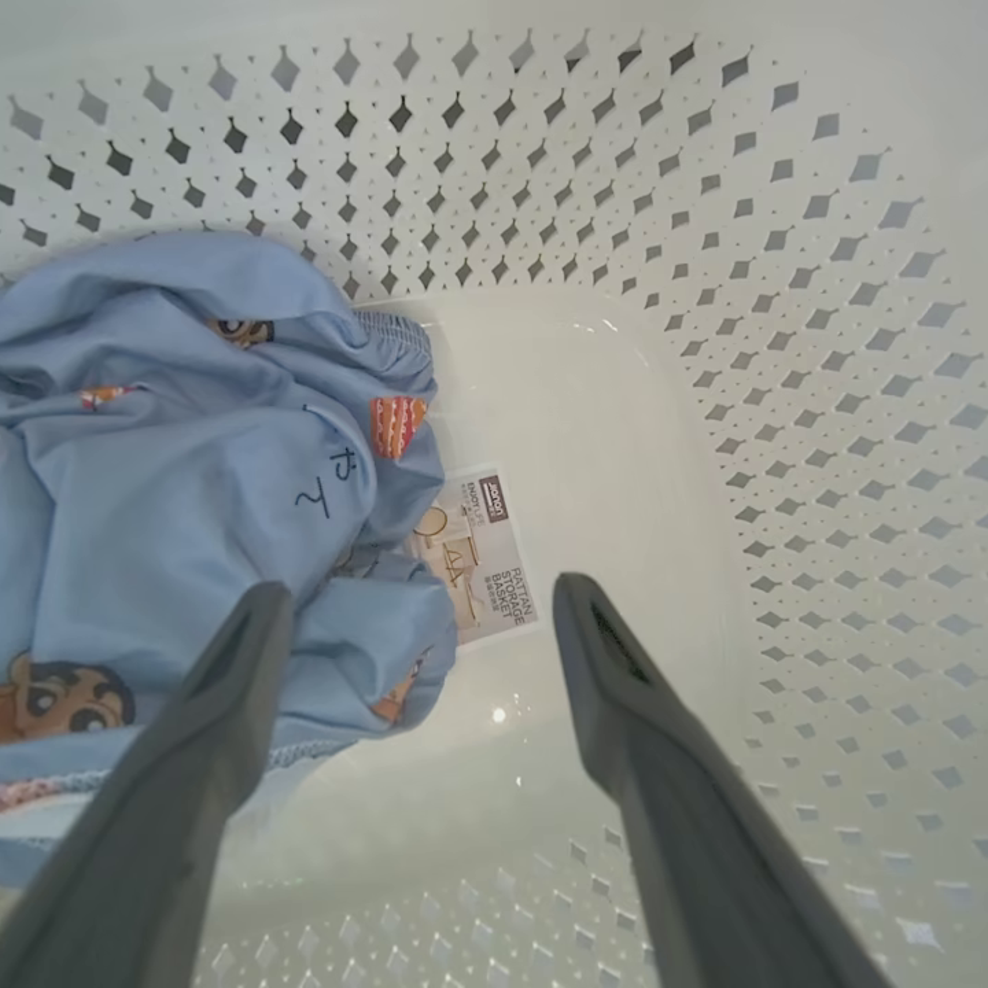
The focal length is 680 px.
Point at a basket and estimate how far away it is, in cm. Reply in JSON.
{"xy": [802, 342], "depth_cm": 18.0}
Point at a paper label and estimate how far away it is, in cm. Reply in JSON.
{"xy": [478, 548], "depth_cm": 21.3}
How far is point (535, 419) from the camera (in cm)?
22.3
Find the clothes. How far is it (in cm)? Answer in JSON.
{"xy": [87, 496], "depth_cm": 14.0}
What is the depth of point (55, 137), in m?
0.122
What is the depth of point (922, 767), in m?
0.158
